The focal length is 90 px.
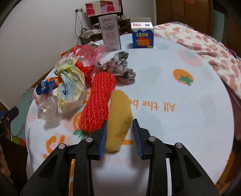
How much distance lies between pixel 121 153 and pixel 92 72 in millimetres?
168

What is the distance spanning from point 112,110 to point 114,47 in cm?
25.1

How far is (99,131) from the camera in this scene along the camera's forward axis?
9.3cm

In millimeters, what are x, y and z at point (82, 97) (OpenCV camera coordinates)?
(-64, -2, 154)

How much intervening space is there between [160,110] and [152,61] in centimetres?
14.4

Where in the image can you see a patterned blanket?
(211,52)

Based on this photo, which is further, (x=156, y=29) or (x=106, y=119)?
(x=156, y=29)

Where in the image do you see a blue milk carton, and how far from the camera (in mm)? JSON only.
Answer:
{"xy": [142, 38], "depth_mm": 250}

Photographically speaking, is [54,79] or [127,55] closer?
[54,79]

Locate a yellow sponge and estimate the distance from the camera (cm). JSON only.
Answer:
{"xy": [120, 114], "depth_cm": 11.7}

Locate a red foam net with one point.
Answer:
[98, 102]

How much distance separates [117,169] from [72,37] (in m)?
2.168

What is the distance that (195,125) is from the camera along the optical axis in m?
0.108

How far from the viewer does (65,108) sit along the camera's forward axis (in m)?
0.136

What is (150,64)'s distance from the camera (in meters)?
0.215

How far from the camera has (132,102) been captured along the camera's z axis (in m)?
0.157

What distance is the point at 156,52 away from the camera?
24.8cm

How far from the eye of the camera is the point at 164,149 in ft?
0.205

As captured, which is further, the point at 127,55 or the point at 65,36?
the point at 65,36

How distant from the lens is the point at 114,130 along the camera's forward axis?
0.355 feet

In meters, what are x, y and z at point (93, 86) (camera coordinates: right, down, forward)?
(-0.044, -0.022, 0.159)

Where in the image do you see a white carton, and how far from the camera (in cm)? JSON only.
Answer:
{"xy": [111, 33], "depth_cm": 24.3}
